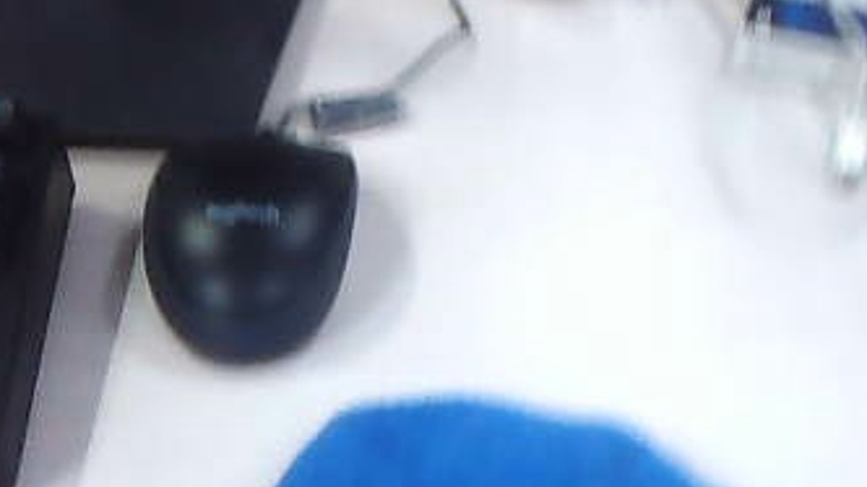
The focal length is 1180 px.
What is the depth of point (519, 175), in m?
0.434
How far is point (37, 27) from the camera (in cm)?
47.0
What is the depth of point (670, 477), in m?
0.268
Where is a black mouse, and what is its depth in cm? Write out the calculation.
Pixel: (248, 238)
Endpoints: (144, 230), (345, 264)
Apparent span = √((345 − 144)² + (264 − 230)²) = 204 px
Real span ≈ 5.7 cm
Depth = focal length × real span ÷ apparent span = 1180 × 5.7 ÷ 204 = 33.0 cm
